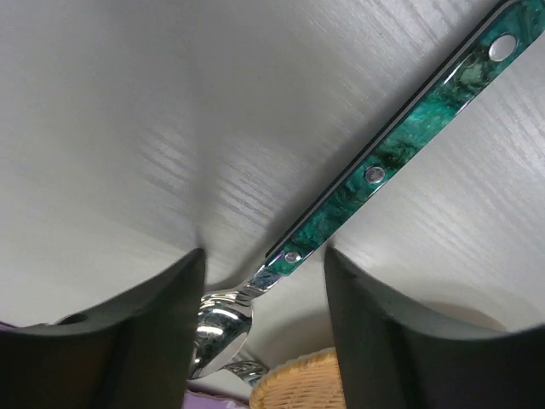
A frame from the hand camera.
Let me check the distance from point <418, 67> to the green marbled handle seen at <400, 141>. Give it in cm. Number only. 2.1
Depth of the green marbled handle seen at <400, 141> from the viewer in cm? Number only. 10.0
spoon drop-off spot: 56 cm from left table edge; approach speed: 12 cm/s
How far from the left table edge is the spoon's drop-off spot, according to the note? 56 cm
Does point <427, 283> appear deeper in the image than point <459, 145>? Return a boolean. true
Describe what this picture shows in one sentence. A spoon with a green marbled handle and metal rivets lies diagonally on a pale surface, with two dark gripper fingers at the bottom and part of a tan woven item and a bit of purple between them.
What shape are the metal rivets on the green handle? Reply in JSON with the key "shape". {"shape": "round"}
